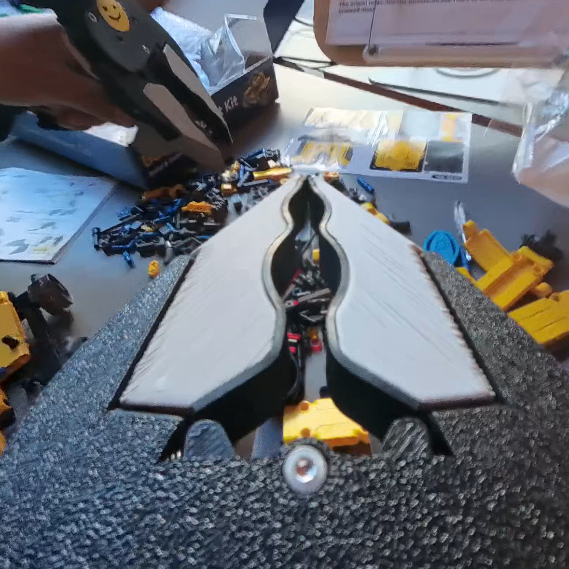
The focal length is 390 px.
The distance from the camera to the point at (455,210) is 12.2 in.
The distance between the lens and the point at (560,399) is 2.6 in.
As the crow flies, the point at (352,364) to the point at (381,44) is 16.0 in.
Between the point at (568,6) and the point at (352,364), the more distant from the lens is the point at (568,6).
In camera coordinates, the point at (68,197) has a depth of 16.9 in.
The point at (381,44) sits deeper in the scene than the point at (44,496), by 12.1 in.
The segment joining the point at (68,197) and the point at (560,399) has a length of 18.7 in.
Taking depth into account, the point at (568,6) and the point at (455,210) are 8.7 in apart.
